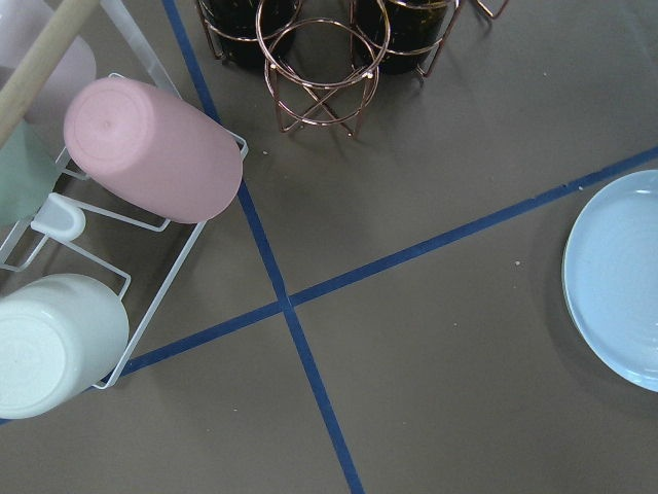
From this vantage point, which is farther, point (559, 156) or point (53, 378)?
point (559, 156)

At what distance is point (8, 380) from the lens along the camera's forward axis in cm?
23.2

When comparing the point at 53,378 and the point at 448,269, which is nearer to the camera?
the point at 53,378

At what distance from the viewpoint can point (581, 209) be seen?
1.395ft

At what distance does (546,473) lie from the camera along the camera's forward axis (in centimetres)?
39.3

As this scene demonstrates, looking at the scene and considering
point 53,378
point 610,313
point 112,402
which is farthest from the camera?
point 610,313

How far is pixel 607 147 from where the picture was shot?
0.43m

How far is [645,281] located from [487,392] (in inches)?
6.77

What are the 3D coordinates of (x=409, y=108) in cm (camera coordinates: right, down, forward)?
(7.2, -12.6, 42.8)

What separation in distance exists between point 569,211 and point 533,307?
93 mm

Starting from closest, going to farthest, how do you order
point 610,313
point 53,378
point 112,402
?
point 53,378, point 112,402, point 610,313

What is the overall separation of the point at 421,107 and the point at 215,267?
0.23 m

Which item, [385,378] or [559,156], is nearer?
[385,378]

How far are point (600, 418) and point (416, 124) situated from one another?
11.68 inches

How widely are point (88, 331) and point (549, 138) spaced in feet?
1.31

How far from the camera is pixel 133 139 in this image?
0.825 ft

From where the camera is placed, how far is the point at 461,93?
433 millimetres

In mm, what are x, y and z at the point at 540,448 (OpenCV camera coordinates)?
(175, 165, 395)

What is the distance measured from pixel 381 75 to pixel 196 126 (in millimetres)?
208

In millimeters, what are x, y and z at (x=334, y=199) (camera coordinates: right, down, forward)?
(5, -43, 414)

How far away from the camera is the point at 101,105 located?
0.25 m

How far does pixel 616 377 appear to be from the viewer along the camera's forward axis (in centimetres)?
40.6

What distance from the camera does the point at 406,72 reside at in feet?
1.42
